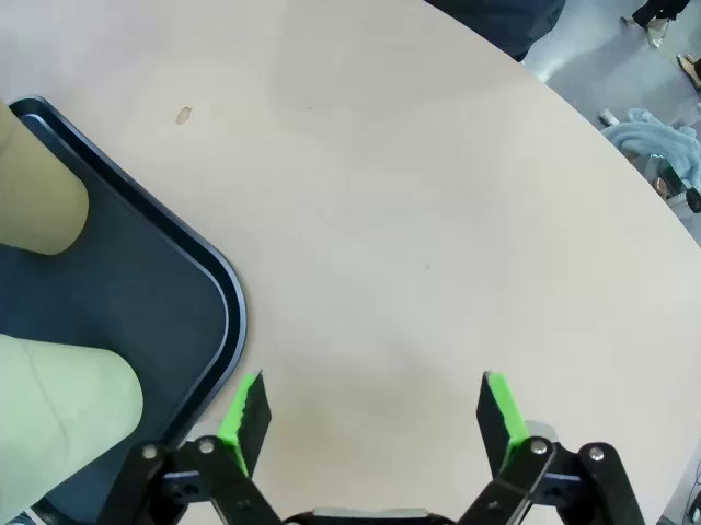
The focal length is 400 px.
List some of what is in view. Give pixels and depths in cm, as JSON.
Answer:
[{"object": "tray", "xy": [164, 284], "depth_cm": 24.5}, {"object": "mint cup", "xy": [60, 399], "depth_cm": 13.0}]

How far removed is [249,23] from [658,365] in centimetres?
48.8

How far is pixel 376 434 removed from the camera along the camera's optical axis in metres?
0.248

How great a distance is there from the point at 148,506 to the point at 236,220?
0.212 metres

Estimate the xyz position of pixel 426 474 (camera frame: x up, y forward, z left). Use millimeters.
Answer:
(-139, 246, -52)

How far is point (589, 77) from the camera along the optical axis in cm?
144.3

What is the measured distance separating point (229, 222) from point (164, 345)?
0.094 m

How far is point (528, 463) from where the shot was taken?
0.267 ft

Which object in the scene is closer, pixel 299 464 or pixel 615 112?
pixel 299 464

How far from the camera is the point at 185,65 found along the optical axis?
0.276m

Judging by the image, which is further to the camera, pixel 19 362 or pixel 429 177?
pixel 429 177

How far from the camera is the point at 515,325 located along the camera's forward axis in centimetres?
27.0

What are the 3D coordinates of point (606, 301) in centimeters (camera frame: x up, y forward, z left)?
(-2.2, 28.3, -21.4)

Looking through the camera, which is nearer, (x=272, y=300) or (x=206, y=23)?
(x=272, y=300)

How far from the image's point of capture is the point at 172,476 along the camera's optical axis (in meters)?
0.085

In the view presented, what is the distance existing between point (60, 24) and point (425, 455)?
54.0cm

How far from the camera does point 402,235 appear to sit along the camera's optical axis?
10.68 inches

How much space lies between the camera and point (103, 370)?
0.623ft
